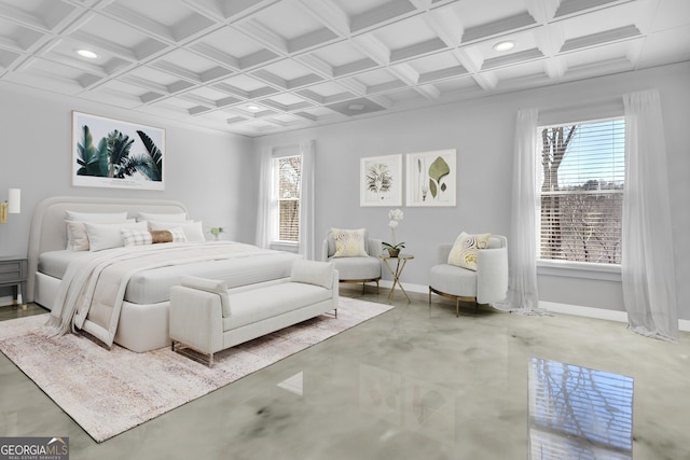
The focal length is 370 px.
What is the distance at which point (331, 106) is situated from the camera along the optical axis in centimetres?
541

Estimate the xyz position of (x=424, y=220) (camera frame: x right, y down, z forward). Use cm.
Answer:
(117, -14, 543)

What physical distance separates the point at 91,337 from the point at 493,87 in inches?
201

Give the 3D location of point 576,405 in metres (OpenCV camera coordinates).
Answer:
(1.39, 1.06, 2.21)

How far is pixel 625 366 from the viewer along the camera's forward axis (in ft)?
9.33

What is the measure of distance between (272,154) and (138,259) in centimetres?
403

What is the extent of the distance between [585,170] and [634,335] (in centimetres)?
185

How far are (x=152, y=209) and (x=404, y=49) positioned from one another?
4.35m

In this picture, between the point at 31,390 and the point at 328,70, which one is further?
the point at 328,70

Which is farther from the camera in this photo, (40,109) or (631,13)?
(40,109)

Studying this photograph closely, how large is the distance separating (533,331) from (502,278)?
2.28ft

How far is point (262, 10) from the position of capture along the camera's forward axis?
2.84m

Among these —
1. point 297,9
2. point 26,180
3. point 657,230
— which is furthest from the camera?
point 26,180

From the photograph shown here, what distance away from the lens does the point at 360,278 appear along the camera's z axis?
16.8 ft

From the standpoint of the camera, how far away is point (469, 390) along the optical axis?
2.41 m

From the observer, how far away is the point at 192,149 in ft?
20.9

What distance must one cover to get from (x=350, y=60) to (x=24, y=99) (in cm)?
406

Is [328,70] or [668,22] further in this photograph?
[328,70]

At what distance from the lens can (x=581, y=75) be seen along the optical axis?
4.11m

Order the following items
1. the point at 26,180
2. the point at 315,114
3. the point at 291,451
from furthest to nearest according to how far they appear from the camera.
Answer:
1. the point at 315,114
2. the point at 26,180
3. the point at 291,451

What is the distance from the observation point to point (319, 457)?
5.65 ft

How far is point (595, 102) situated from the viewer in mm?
4137

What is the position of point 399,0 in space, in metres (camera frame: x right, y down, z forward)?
(0.43, -1.81, 2.90)
